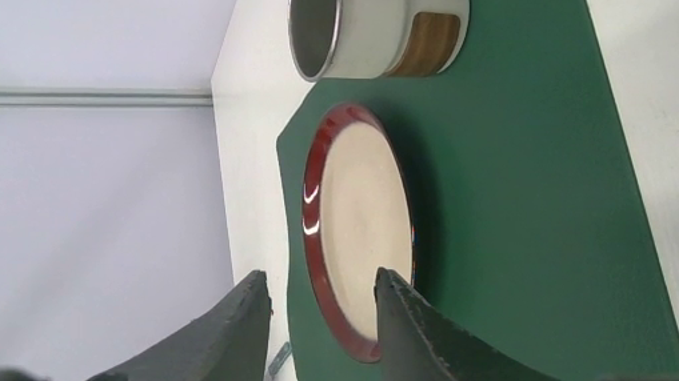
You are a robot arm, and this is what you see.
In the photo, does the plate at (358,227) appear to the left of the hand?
no

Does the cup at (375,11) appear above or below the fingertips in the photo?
In the photo, the cup at (375,11) is above the fingertips.

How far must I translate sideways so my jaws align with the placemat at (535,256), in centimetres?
10.3 centimetres to the right or so.

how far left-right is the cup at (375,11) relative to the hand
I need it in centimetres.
Maybe 2.5 centimetres to the right.

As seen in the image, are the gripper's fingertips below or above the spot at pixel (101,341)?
In the image, the gripper's fingertips are above the spot at pixel (101,341).

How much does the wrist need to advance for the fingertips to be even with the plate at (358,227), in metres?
About 0.179 metres.

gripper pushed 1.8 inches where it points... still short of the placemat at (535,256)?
yes

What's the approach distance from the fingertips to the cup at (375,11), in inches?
6.4 inches in the pointing direction.

